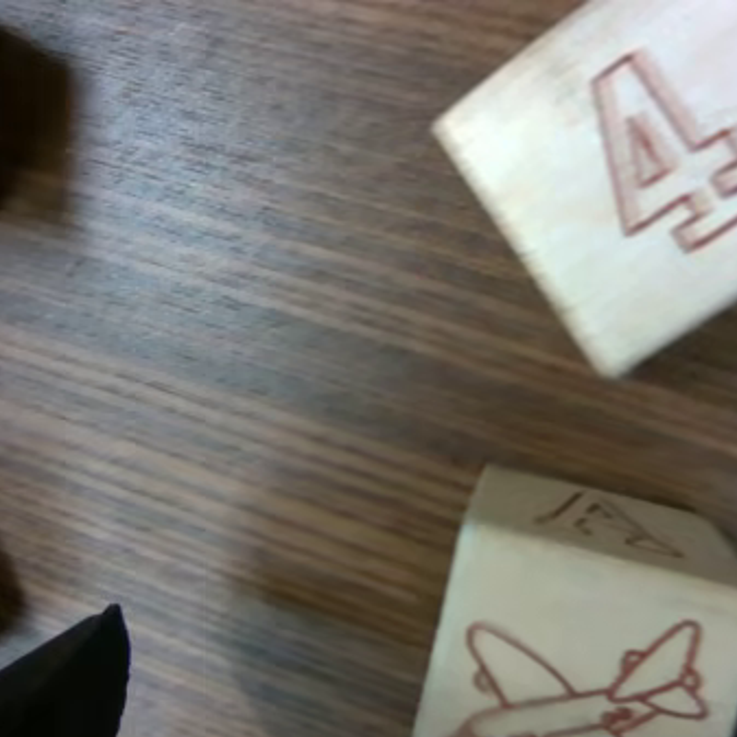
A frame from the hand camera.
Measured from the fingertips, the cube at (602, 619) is 3.4 centimetres away.
